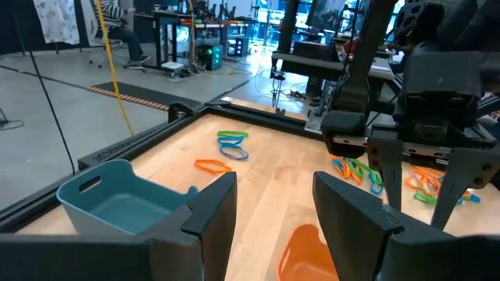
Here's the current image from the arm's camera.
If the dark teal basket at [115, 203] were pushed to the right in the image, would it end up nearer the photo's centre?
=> yes
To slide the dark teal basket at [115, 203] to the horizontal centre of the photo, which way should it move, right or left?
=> right
